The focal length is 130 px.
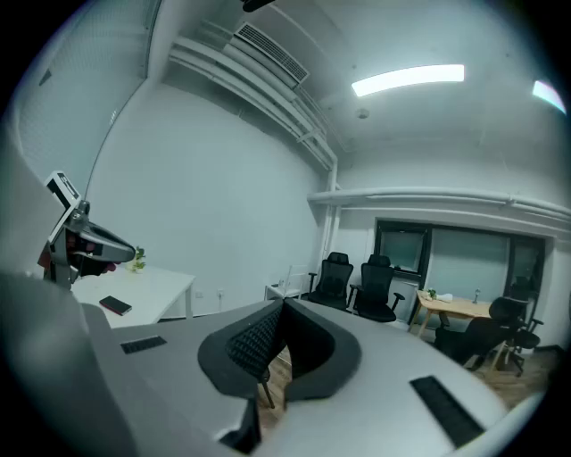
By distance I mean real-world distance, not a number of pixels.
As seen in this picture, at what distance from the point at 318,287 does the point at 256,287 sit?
993 millimetres

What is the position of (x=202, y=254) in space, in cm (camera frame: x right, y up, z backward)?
(-93.7, -24.6, -134.9)

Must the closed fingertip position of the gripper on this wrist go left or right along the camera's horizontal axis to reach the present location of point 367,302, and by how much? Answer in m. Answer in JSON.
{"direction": "right", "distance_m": 1.241}

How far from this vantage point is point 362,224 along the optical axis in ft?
7.663

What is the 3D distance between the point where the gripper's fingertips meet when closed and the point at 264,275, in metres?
2.013

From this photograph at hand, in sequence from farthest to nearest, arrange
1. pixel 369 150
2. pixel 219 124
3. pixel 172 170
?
1. pixel 369 150
2. pixel 219 124
3. pixel 172 170

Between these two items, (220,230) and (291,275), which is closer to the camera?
(220,230)

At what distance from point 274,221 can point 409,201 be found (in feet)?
6.854

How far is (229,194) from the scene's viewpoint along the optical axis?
1.516m

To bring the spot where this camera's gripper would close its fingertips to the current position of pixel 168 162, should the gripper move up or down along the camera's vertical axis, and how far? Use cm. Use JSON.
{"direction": "up", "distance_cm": 74.6}

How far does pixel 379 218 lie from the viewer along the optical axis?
7.234 feet

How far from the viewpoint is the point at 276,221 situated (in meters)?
2.077

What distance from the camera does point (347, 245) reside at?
8.030 ft

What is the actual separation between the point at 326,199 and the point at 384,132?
1759mm

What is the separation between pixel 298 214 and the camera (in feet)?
7.984

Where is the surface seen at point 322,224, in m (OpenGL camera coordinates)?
(0.794, 0.179, -2.903)

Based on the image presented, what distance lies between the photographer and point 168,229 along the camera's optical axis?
42.69 inches

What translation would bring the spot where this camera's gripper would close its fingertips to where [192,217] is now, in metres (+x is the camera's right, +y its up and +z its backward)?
(-0.982, 0.214, -1.140)

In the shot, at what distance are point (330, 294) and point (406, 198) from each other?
1.854 m

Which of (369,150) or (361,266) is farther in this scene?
(369,150)

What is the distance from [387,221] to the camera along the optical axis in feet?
7.377

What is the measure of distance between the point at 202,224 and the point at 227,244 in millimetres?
370

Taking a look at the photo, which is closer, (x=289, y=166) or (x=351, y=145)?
(x=289, y=166)

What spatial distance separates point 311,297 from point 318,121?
2.651 m

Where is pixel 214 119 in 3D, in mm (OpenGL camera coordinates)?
(-861, 1363, -1221)

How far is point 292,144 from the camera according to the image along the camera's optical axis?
216.1 centimetres

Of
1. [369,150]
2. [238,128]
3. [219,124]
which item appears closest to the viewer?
[219,124]
